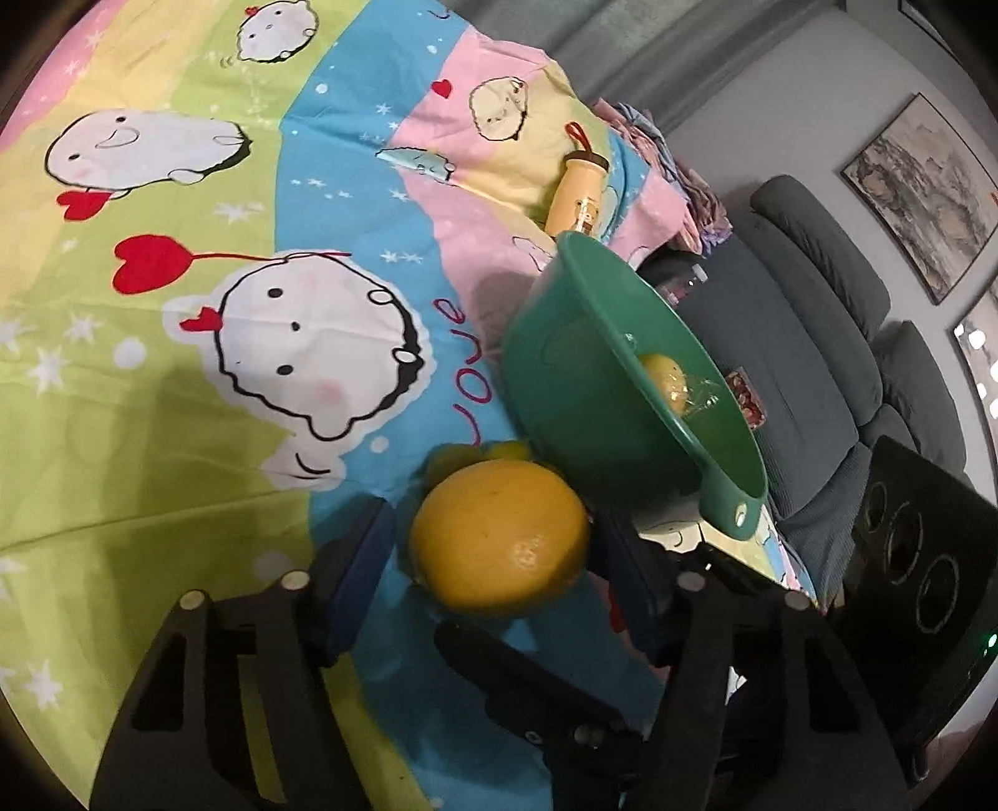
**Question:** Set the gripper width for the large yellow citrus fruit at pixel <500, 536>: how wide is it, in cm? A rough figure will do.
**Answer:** about 5 cm

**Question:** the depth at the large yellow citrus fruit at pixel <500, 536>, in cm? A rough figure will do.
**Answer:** about 10 cm

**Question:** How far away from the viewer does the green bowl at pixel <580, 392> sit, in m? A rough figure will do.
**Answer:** about 0.16 m

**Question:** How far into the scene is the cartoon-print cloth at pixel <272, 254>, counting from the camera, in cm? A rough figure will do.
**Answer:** about 15 cm

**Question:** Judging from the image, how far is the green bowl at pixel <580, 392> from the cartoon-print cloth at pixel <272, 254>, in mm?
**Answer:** about 159 mm

